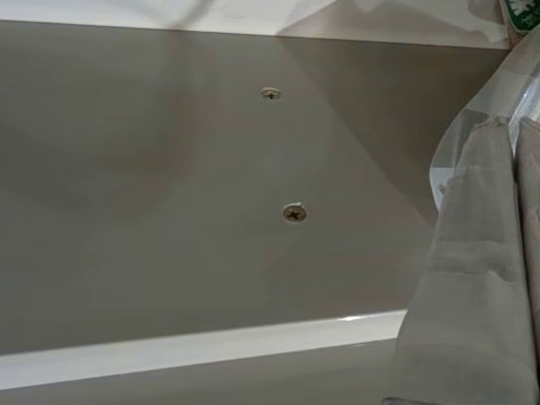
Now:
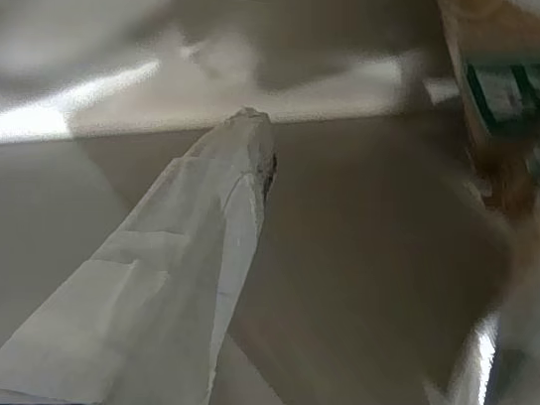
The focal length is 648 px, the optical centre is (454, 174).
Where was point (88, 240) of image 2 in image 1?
[328, 80]
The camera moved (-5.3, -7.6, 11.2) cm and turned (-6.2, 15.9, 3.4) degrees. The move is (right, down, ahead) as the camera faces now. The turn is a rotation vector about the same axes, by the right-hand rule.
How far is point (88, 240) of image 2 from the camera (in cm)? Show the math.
Match in image 1: (328, 80)
Lens distortion: small
Corrected for the turn = (328, 80) rotated by (6.2, -15.9, -3.4) degrees = (111, 7)
Disparity in y = 7 - 240 = -233 px
Pixels from centre = 7 - 174 = -167 px
Depth = (focal length * move down - pixels from centre * move ahead) / disparity = (648 * (-7.6) - (-167) * 11.2) / (-233) = (-4924.8 - (-1870.4)) / (-233) = -3054.4 / (-233) = 13.1 cm
